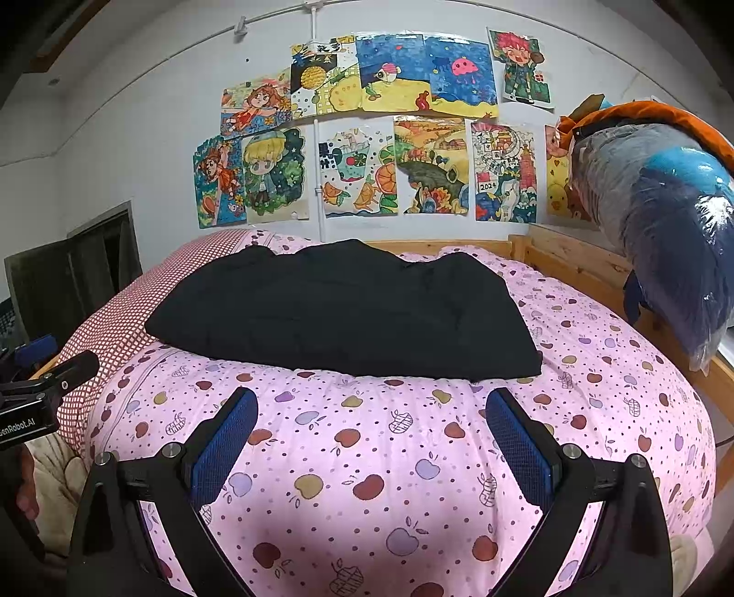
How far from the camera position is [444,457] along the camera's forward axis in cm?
17.7

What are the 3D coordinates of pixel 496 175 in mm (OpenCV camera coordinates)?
(453, -478, 856)

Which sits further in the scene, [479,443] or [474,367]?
[474,367]

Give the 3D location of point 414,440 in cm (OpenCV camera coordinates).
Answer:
(3.3, 9.6, 19.2)

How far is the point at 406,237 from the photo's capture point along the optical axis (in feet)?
3.192

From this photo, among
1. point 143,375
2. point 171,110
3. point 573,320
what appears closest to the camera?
point 143,375

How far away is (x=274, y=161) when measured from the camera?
0.892 meters

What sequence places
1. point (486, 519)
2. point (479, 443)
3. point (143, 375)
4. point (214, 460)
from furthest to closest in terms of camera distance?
point (143, 375), point (479, 443), point (486, 519), point (214, 460)

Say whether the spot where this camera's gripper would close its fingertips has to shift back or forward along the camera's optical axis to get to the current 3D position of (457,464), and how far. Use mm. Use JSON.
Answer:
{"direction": "forward", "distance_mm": 41}

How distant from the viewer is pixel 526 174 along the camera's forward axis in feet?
2.749

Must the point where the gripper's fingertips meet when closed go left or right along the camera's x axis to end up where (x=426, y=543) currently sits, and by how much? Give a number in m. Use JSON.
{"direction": "right", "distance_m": 0.032}

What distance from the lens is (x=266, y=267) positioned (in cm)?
42.9

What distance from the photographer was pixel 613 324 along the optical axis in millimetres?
295

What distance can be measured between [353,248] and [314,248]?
70mm

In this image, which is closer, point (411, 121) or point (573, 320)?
point (573, 320)

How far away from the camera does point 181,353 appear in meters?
0.314

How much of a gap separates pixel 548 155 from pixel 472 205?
397 millimetres

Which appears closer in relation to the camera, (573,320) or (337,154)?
(573,320)

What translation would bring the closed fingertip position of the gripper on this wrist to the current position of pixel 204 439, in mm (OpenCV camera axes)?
(-52, 4, -58)

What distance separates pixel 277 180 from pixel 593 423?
1.076 metres

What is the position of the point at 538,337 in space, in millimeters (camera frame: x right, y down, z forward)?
(230, 37, 335)

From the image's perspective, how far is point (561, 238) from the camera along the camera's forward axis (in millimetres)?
669

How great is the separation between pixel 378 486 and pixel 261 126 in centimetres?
110.4

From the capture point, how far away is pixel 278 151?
0.876 meters

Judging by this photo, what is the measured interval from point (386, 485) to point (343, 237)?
3.008 ft

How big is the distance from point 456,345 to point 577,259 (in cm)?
57.9

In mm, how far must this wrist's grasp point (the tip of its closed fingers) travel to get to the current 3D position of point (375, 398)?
117
